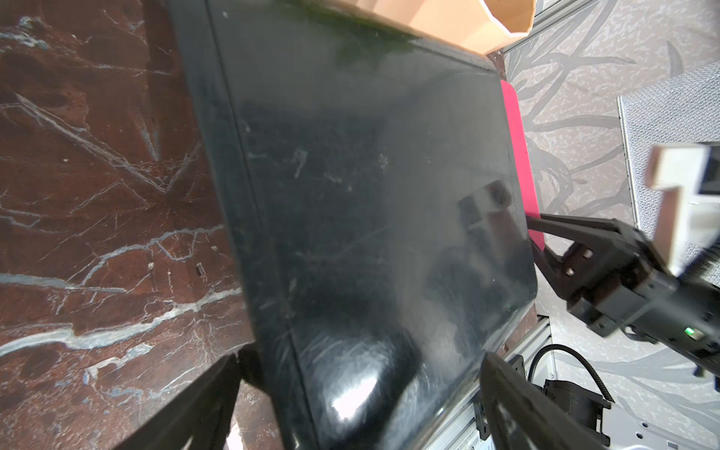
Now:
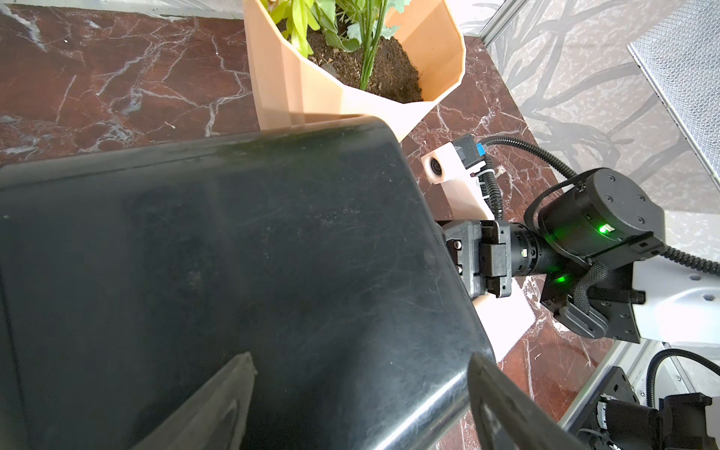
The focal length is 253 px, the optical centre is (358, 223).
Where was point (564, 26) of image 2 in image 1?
[571, 64]
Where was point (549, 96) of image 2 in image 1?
[538, 121]
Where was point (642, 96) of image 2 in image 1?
[606, 148]
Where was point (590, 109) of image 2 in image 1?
[565, 145]
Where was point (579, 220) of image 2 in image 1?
moved
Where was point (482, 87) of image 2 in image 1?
hidden
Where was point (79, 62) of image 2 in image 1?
out of view
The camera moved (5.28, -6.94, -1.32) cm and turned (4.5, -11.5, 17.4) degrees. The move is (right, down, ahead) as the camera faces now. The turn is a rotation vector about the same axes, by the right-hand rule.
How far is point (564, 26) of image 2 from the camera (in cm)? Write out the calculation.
In image 1: (571, 64)
Lens distortion: small, but non-square pixels can throw off triangulation
Depth by eye: about 56.7 cm
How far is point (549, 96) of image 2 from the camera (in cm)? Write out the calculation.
In image 1: (538, 121)
Lens distortion: small
Corrected for the turn = (538, 121) rotated by (-4.5, 11.5, -17.4) degrees = (573, 65)
Parallax in y = 65 - 96 = -31 px
Pixels from centre = 65 - 223 = -158 px
Depth = (focal length * move down - pixels from centre * move ahead) / parallax = (253 * (-6.94) - (-158) * (-1.32)) / (-31) = (-1755.82 - 208.56) / (-31) = -1964.38 / (-31) = 63.4 cm
